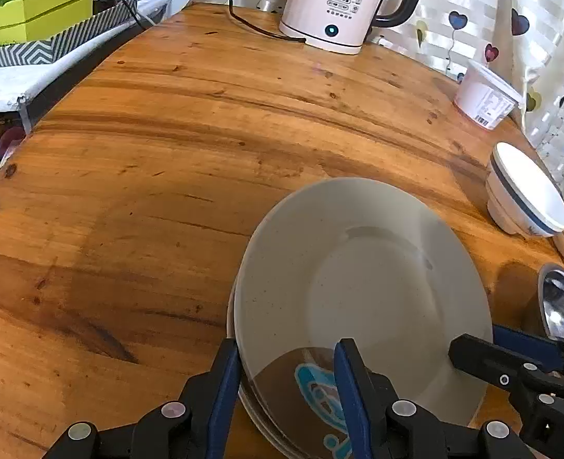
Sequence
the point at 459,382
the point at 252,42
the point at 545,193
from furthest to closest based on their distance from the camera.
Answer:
the point at 252,42
the point at 545,193
the point at 459,382

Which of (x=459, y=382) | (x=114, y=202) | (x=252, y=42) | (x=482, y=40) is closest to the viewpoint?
(x=459, y=382)

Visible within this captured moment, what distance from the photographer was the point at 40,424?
99 mm

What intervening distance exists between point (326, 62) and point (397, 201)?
1.059 ft

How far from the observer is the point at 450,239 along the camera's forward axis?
0.586 feet

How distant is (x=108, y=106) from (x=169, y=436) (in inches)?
11.03

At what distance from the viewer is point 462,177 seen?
315mm

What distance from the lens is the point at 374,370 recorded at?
0.135 m

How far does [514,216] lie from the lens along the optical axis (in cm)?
23.9

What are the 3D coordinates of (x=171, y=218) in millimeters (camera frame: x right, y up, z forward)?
(-68, 8, 190)

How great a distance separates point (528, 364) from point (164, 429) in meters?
0.146

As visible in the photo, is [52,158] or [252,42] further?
[252,42]

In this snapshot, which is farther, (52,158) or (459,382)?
(52,158)

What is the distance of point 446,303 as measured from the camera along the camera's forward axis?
16.4 centimetres

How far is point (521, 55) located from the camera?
0.480m

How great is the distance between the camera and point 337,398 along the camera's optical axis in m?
0.116

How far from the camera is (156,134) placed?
9.22 inches

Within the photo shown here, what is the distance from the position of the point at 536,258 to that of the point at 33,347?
0.444m

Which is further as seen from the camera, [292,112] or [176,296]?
[292,112]

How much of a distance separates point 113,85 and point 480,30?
747mm

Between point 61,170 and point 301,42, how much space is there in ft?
1.323

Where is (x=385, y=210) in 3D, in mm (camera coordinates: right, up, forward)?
(59, 12, 178)

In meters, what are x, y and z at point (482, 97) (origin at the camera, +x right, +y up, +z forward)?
(0.320, 0.225, 0.414)
